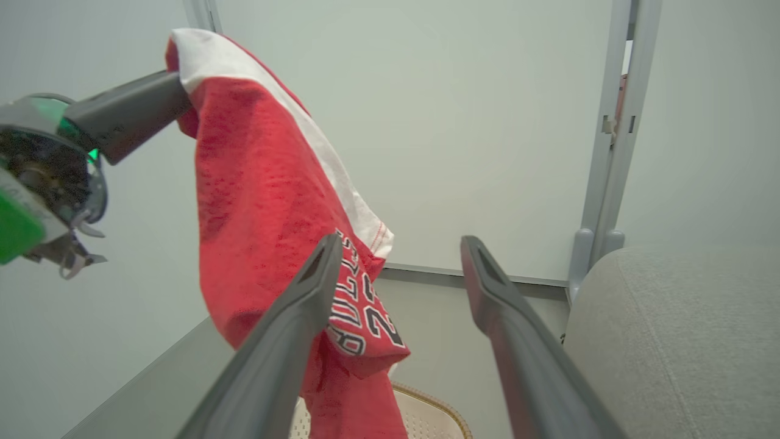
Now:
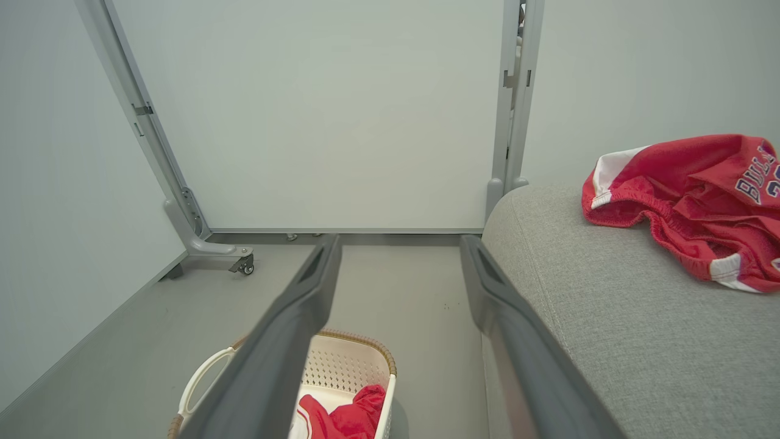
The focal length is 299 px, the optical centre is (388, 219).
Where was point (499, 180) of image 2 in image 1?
[590, 231]
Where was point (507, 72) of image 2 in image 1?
[606, 117]
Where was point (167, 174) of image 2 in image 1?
hidden
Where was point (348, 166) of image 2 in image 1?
[422, 204]
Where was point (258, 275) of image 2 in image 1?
hidden
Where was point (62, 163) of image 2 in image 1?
[170, 187]
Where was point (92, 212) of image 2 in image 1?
[188, 233]
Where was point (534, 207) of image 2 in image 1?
[652, 279]
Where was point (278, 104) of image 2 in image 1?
[360, 142]
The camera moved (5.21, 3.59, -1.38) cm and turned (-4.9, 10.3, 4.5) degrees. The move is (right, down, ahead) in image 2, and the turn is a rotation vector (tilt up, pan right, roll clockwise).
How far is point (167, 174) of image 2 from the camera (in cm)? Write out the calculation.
In image 1: hidden, so can't triangulate
Depth ≈ 89.4 cm
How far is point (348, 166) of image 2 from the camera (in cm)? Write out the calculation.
In image 1: (422, 204)
Lens distortion: small
Without the rotation = (422, 204) rotated by (4.9, -10.3, -4.5) degrees = (366, 178)
Disparity in x = 366 - 348 = 18 px
Pixels from centre = 366 - 388 = -22 px
Depth = (focal length * move right - pixels from centre * move ahead) / disparity = (299 * 5.21 - (-22) * (-1.38)) / 18 = (1557.79 - 30.36) / 18 = 1527.43 / 18 = 84.9 cm
